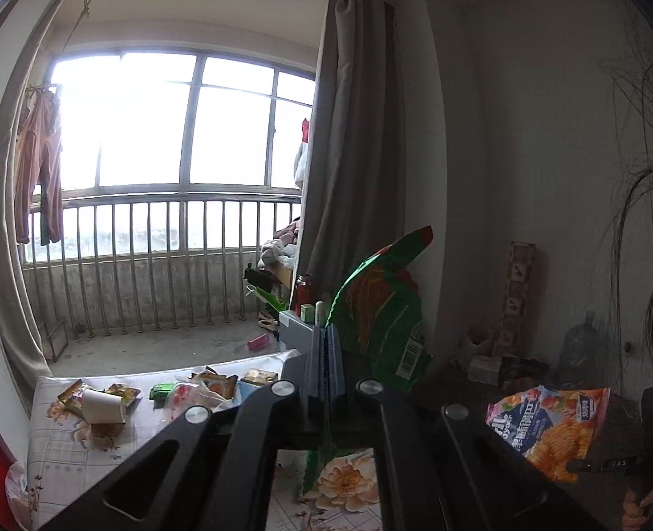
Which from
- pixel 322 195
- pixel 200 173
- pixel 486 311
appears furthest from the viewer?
pixel 200 173

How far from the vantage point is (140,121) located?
1.615 metres

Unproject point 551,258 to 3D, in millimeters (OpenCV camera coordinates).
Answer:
(1307, -42, 1180)

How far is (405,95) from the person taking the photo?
132.1cm

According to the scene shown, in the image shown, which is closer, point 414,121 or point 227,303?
point 414,121

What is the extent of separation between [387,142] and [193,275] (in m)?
1.710

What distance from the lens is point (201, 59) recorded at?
1748 mm

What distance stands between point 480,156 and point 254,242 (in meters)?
1.826

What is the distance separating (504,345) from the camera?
1.281m

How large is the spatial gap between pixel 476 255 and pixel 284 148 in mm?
1897

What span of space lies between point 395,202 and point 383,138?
0.370m

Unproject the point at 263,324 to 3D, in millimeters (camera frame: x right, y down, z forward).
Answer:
(-481, 458, 2028)

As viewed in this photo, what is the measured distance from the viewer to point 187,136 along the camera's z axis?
187.1 cm

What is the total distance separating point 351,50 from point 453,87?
0.607 m

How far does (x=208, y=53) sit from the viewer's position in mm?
1755

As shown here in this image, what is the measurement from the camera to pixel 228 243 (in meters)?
2.110

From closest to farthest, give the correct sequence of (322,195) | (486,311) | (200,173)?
(322,195)
(486,311)
(200,173)

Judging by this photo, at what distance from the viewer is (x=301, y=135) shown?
239.6cm

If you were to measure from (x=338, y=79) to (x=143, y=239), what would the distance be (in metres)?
1.738

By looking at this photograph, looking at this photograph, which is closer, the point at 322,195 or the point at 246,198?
the point at 322,195

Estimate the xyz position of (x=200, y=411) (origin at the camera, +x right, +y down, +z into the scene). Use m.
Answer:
(-0.037, 0.043, 0.066)

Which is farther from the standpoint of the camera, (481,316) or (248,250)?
(248,250)

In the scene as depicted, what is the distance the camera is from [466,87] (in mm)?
1249
